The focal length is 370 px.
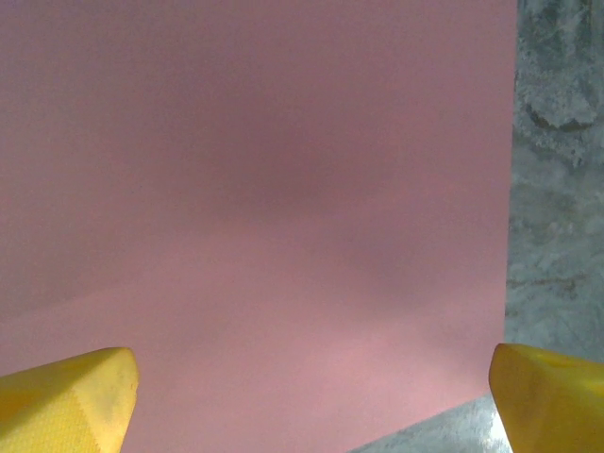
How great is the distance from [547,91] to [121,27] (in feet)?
0.514

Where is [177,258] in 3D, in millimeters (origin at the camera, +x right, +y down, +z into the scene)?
(-42, 10, 120)

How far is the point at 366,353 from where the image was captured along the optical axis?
15.5 cm

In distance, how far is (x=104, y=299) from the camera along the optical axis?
116 mm

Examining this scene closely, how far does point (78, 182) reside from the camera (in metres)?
0.105

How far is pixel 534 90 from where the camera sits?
147 mm

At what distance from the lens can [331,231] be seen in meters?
0.135

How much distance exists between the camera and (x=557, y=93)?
151mm

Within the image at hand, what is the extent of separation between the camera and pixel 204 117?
4.37 inches

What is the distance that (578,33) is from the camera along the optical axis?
0.147m

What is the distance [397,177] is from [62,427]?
119 millimetres

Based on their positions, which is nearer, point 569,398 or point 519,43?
point 569,398

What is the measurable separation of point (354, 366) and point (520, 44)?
0.143 m

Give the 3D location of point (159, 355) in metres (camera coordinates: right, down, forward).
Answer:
(-0.051, 0.044, 0.126)

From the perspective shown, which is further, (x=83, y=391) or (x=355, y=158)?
(x=355, y=158)

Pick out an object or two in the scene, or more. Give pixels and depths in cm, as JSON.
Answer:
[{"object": "sheet", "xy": [265, 209], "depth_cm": 12.5}]

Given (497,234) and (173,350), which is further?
(497,234)

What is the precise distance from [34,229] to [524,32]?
0.590 ft
